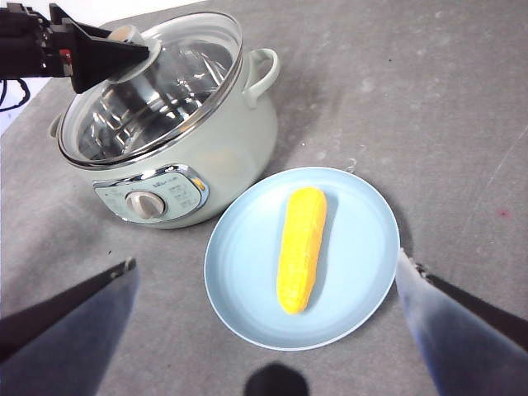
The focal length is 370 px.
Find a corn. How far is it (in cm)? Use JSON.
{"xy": [302, 247], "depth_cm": 34.9}
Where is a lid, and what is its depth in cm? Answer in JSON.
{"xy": [195, 49], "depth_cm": 49.3}
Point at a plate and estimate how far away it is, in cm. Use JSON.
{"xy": [363, 215], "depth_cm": 38.4}
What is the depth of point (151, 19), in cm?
90.5
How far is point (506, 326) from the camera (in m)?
0.088
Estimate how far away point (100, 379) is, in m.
0.106
